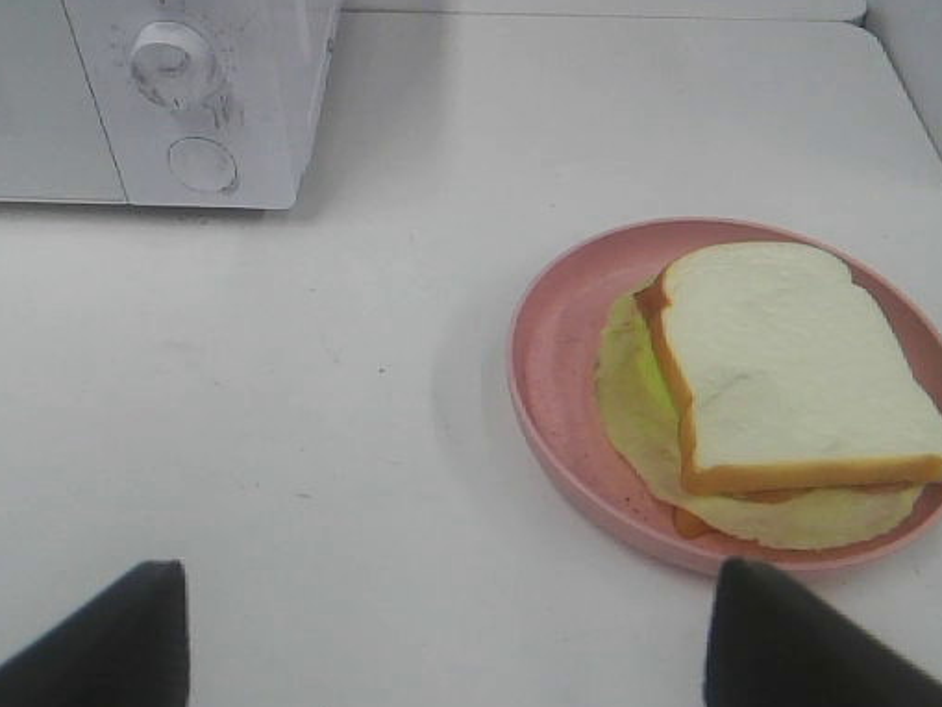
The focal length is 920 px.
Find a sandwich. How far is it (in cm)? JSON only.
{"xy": [761, 398], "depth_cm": 38.9}
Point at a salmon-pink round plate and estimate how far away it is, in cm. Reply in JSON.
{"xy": [559, 319], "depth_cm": 47.1}
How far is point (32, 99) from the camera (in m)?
0.47
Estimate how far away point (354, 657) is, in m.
0.37
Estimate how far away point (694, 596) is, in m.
0.39
